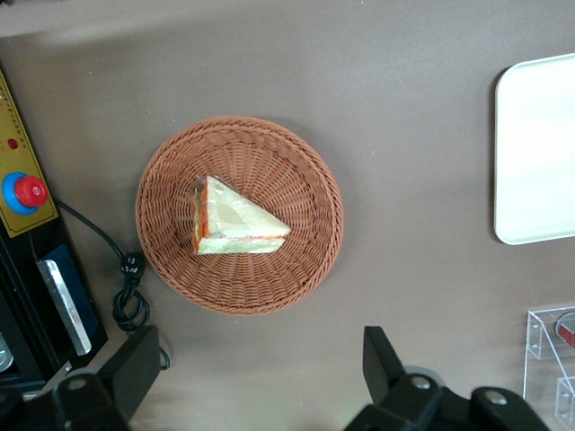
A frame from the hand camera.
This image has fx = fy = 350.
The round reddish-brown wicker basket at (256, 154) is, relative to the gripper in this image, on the left.
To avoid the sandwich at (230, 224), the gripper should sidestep right.
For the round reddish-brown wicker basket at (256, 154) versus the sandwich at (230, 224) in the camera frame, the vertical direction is up.
